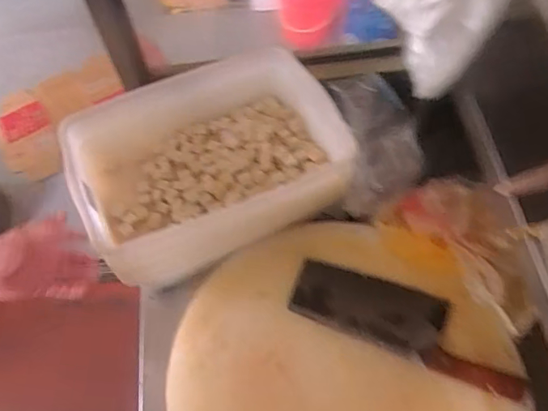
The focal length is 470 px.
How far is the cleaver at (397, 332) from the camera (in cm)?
64.9
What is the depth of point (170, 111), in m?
0.653
